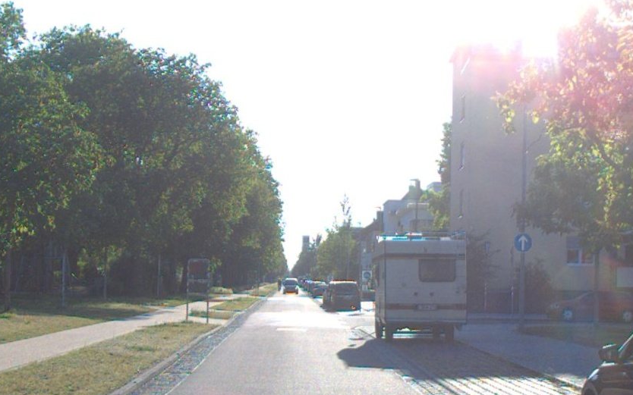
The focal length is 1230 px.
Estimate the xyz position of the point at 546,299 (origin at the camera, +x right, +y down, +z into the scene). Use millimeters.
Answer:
(11452, 4894, 60947)

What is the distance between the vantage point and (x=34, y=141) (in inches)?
1424

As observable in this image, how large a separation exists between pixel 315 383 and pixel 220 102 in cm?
4724

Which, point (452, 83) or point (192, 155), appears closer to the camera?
point (192, 155)

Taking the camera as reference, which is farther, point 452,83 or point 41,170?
point 452,83

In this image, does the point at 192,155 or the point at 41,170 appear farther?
the point at 192,155

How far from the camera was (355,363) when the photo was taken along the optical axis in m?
24.4

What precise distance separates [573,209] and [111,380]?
738 inches

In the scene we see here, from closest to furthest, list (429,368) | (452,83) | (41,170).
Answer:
(429,368)
(41,170)
(452,83)

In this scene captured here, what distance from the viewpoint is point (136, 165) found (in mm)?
60982

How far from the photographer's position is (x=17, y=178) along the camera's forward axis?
3462 centimetres

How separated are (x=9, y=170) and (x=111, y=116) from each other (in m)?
26.2

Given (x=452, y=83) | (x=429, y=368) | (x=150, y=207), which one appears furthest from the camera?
(x=452, y=83)

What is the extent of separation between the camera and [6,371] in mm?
18366

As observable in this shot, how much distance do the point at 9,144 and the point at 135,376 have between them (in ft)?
52.2

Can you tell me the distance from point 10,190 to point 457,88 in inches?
1829

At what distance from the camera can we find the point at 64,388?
1701cm

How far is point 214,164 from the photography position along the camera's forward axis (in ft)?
214

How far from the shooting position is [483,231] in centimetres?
6908

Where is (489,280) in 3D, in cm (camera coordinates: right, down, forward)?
(974, 447, 6892)

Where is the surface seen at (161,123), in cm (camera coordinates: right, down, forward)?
(-787, -359, 6234)

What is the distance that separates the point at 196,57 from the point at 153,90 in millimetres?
3425

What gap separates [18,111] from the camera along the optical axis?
34.9 m
